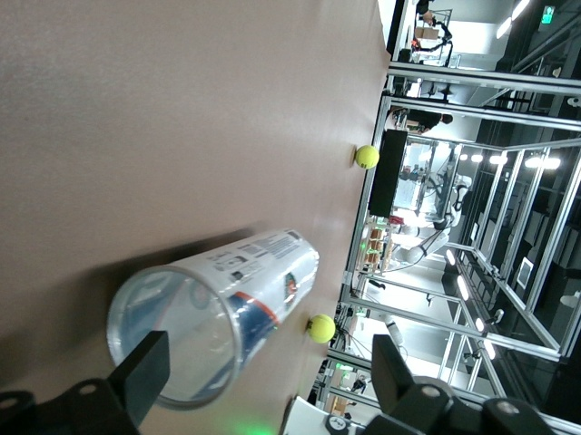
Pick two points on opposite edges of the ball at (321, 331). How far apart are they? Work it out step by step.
Actual span ≈ 6.7 cm
Endpoints: (321, 314), (321, 343)
Span in the image = 343 − 314 = 29 px
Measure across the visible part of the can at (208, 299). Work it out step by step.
Actual span ≈ 6.9 cm
Endpoints: (169, 263), (260, 347)
Span in the image = √((260 − 169)² + (347 − 263)²) = 124 px
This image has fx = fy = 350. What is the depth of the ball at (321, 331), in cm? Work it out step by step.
Depth = focal length × actual span / span in the image = 350 × 6.7 / 29 = 80.9 cm
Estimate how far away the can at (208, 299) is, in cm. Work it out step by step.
Depth = focal length × actual span / span in the image = 350 × 6.9 / 124 = 19.5 cm
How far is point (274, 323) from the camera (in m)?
0.220
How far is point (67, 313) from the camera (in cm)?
15.6
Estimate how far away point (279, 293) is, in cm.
23.2
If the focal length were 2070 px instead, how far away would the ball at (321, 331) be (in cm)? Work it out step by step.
Depth = focal length × actual span / span in the image = 2070 × 6.7 / 29 = 478.2 cm
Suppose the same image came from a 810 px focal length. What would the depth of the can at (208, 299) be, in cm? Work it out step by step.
Depth = focal length × actual span / span in the image = 810 × 6.9 / 124 = 45.1 cm
